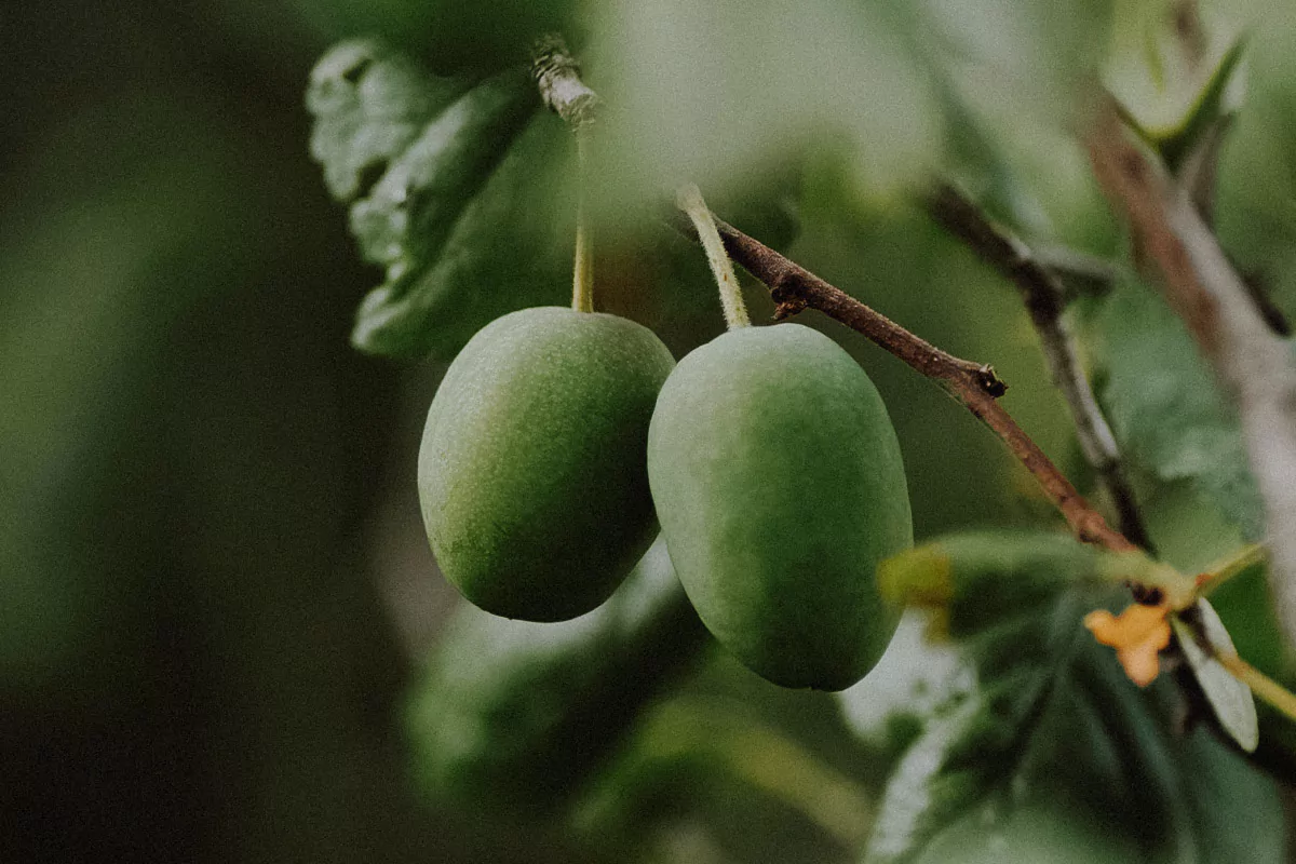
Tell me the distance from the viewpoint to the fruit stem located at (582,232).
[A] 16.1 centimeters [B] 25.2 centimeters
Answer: A
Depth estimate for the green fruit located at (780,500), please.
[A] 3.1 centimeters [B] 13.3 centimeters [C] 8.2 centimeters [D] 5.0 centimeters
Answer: B
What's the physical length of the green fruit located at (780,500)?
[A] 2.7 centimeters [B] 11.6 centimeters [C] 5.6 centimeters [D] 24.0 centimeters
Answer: A
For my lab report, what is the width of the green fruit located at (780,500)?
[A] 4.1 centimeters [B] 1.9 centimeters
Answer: B
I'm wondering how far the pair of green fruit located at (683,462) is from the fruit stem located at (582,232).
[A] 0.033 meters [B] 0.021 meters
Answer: A
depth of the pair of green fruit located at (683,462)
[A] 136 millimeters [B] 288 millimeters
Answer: A
